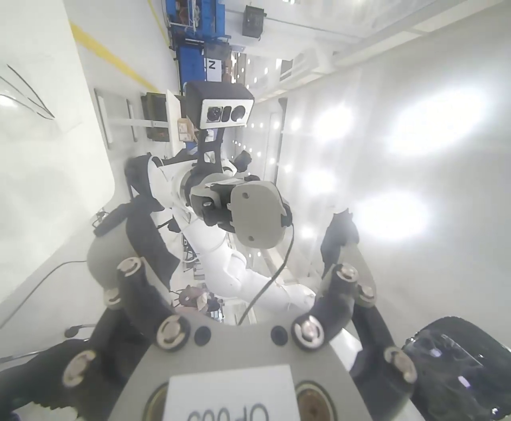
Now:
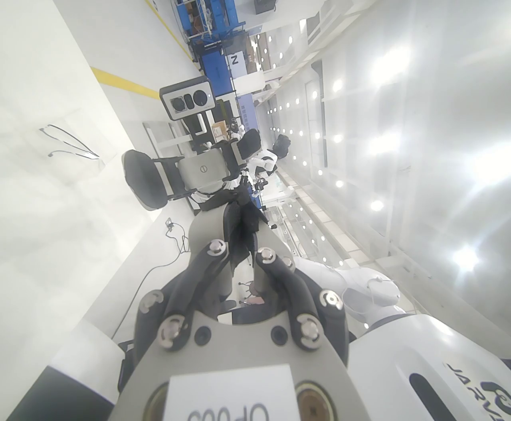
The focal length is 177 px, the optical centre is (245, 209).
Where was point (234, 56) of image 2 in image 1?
[213, 62]
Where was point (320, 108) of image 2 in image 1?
[278, 138]
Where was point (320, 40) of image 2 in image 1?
[290, 82]
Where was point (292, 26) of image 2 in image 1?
[269, 60]
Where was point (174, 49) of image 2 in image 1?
[151, 26]
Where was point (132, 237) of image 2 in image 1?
[74, 222]
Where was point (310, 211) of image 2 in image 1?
hidden
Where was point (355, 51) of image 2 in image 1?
[313, 102]
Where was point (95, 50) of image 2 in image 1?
out of view
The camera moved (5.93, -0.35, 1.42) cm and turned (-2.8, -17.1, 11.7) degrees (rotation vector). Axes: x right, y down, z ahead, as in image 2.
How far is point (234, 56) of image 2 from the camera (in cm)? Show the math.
Same point in image 1: (213, 62)
Lens distortion: small
With the camera's turn undone = (213, 62) rotated by (2.8, 17.1, -11.7) degrees = (235, 57)
Shift in x = 235 - 234 = 1 px, too small to triangulate
Depth by eye ≈ 555.2 cm
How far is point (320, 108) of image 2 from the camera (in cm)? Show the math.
Same point in image 1: (278, 138)
Lens distortion: small
With the camera's turn undone = (278, 138) rotated by (2.8, 17.1, -11.7) degrees = (320, 109)
Shift in y = 109 - 108 = 1 px, too small to triangulate
Depth by eye ≈ 599.1 cm
